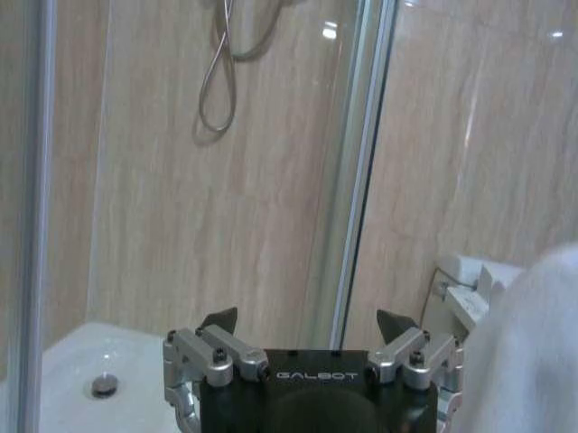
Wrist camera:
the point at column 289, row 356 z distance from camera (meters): 0.139
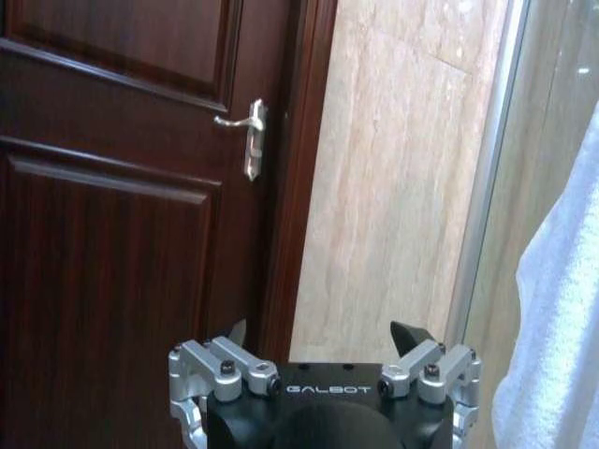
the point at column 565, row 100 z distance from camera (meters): 0.943
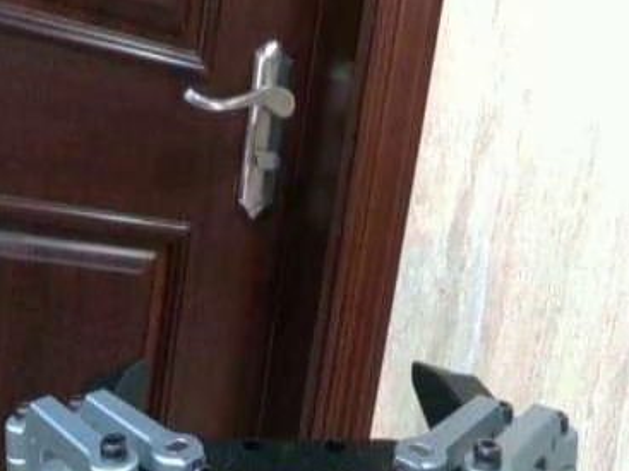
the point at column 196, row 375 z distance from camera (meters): 0.617
